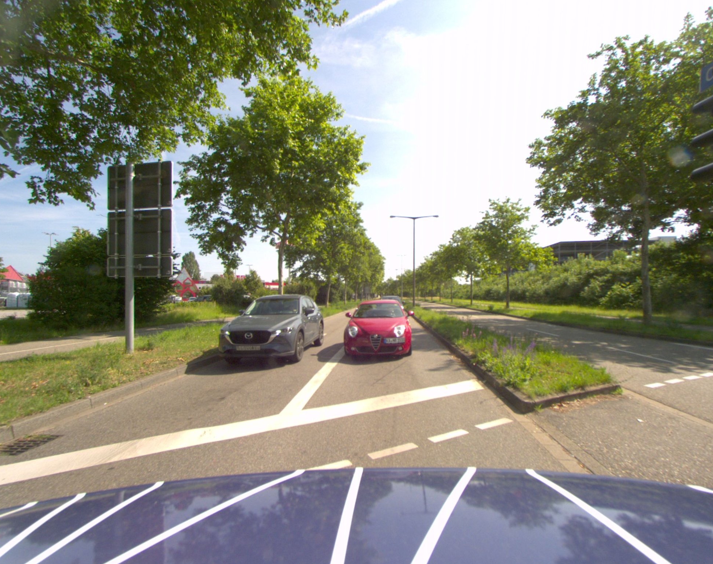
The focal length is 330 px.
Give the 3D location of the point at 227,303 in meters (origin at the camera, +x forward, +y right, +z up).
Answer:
(30.27, -11.71, -2.03)

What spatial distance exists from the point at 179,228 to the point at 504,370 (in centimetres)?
858

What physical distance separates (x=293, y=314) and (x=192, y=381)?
331 cm

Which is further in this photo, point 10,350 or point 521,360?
point 10,350

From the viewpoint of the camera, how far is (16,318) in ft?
55.4

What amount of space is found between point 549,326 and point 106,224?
21.1m

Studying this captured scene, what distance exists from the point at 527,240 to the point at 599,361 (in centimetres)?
2875

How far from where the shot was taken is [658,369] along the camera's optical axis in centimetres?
758

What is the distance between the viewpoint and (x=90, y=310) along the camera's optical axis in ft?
48.4

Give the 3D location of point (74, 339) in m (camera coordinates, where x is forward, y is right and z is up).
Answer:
(12.84, -10.91, -2.24)

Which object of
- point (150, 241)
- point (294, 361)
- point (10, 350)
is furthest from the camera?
point (10, 350)

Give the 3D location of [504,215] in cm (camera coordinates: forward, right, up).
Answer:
(3327, 1461, 649)

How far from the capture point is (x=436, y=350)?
9.89 m

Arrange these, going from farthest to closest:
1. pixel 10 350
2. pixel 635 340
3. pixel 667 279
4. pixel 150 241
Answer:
1. pixel 667 279
2. pixel 635 340
3. pixel 10 350
4. pixel 150 241

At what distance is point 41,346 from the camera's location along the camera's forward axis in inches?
438

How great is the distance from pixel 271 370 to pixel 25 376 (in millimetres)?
4714

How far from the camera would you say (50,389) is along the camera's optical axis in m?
5.62

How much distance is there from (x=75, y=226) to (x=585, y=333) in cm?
3233

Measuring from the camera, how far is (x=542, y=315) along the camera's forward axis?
22.7 m

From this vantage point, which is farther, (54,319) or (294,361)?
(54,319)

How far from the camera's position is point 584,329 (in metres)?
16.6

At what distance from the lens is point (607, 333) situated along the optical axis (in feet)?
48.7

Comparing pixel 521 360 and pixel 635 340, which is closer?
pixel 521 360
